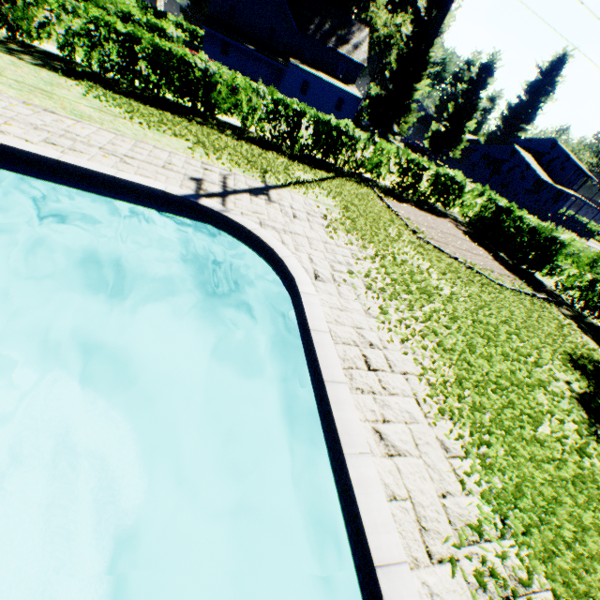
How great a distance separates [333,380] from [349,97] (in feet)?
148

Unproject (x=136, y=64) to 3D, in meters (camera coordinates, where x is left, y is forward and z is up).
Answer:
(5.53, 10.13, 7.96)

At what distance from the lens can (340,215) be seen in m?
8.81

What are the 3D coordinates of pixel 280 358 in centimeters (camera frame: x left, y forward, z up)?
(33, 518, -101)

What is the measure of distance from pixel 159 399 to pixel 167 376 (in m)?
0.56

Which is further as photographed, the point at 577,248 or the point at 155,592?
the point at 577,248

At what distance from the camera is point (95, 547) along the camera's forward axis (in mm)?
3764

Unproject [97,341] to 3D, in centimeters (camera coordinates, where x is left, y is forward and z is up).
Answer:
(412, 612, -85)

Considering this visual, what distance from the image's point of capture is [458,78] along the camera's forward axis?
68.0 m

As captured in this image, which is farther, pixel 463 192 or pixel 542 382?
pixel 463 192

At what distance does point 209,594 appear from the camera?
12.5ft

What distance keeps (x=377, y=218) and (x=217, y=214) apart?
581cm

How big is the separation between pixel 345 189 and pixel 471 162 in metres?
49.7

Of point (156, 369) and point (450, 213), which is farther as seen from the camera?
point (450, 213)

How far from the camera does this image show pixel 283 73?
38469 mm

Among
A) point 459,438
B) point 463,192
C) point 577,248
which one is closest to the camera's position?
point 459,438

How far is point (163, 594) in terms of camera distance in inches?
144

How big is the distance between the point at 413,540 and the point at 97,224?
6.95 metres

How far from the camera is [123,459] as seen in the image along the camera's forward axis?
4633 millimetres

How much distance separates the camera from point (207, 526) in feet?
14.3

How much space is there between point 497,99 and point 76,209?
3721 inches

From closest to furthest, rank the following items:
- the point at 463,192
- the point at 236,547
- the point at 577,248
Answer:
the point at 236,547, the point at 577,248, the point at 463,192

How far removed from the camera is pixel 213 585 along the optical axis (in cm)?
388
